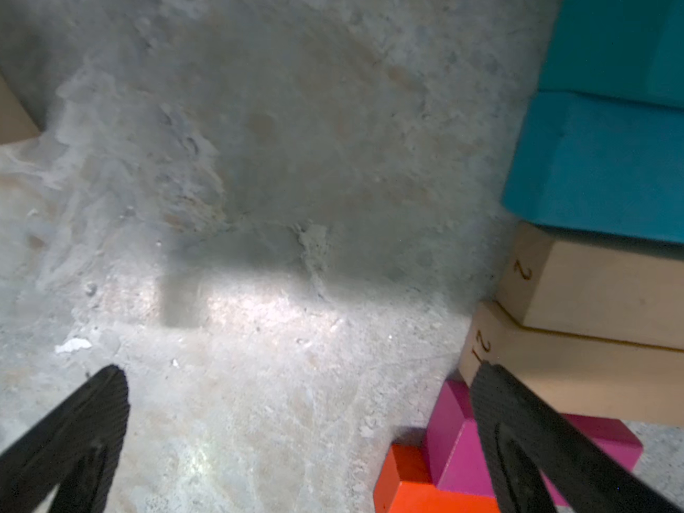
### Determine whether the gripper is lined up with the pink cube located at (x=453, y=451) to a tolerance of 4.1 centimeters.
nope

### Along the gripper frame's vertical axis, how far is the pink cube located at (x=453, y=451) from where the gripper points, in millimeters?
You'd move 27 millimeters down.

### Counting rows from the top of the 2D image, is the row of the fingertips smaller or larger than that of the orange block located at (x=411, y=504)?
The row number is smaller for the fingertips.

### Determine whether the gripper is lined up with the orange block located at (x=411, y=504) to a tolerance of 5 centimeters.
nope

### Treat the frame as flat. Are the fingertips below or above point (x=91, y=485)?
In the frame, the fingertips are above point (x=91, y=485).

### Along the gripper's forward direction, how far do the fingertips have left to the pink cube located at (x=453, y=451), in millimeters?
About 6 millimeters, forward only.

